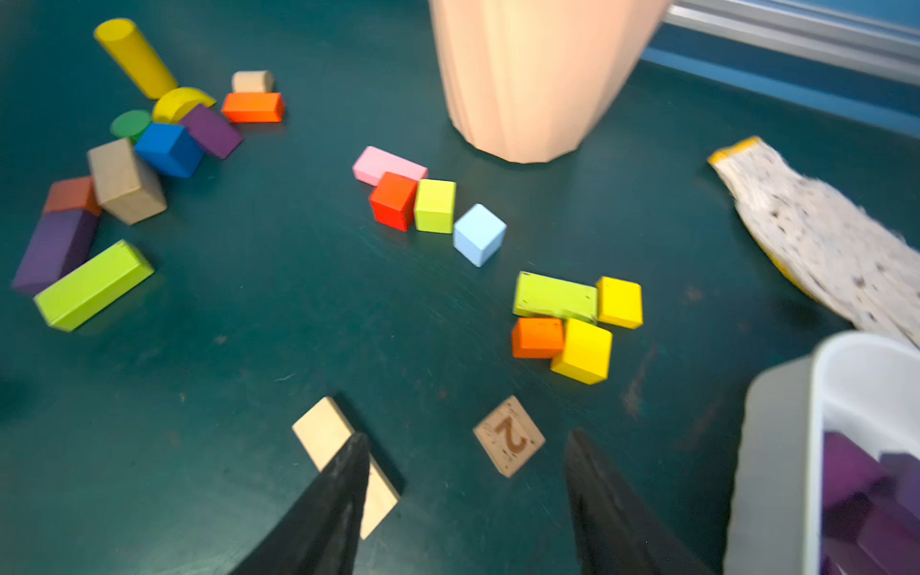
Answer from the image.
object width the wooden number tile: 3.3 cm.
the wooden number tile located at (509, 434)–the white storage bin located at (776, 448) distance: 15.3 cm.
the wooden number tile distance to camera: 19.4 cm.
